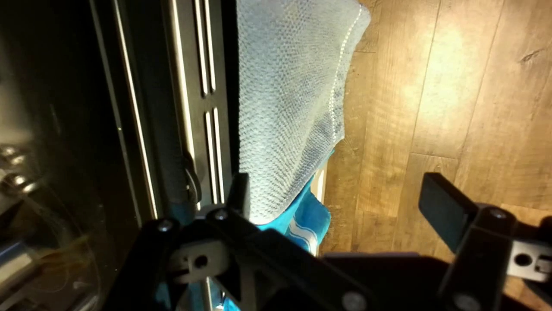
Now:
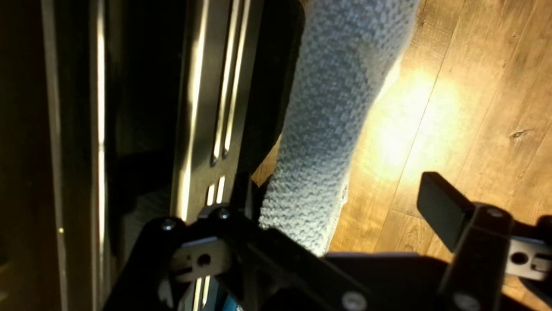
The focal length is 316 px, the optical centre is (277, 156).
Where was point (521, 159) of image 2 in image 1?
[535, 82]
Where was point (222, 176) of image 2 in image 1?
[215, 107]
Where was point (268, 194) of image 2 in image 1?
[239, 108]
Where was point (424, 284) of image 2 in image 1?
on the gripper
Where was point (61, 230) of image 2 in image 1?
[120, 126]
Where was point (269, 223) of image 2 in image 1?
[242, 125]
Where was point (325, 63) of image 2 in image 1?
[248, 14]
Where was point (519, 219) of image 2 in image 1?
[541, 142]
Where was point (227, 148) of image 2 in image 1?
[213, 87]
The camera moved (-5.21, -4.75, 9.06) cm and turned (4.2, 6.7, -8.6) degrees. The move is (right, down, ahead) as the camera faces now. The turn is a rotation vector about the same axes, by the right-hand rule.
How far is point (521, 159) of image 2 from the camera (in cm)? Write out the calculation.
Match in image 1: (535, 82)
Lens distortion: small
Corrected for the turn = (535, 82) rotated by (-4.2, -6.7, 8.6) degrees = (482, 144)
Parallax in x = 482 − 521 = -39 px
Pixels from centre = 482 − 277 = 205 px
Depth = (focal length × move right − pixels from centre × move ahead) ÷ parallax = (316 × (-5.21) − 205 × 9.06) ÷ (-39) = (-1646.36 − 1857.3) ÷ (-39) = -3503.66 ÷ (-39) = 89.8 cm
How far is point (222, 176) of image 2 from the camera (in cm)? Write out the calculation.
Match in image 1: (215, 107)
Lens distortion: small
Corrected for the turn = (215, 107) rotated by (-4.2, -6.7, 8.6) degrees = (183, 118)
Parallax in y = 118 − 176 = -58 px
Pixels from centre = 118 − 156 = -38 px
Depth = (focal length × move down − pixels from centre × move ahead) ÷ parallax = (316 × (-4.75) − (-38) × 9.06) ÷ (-58) = (-1501 − (-344.28)) ÷ (-58) = -1156.72 ÷ (-58) = 19.9 cm
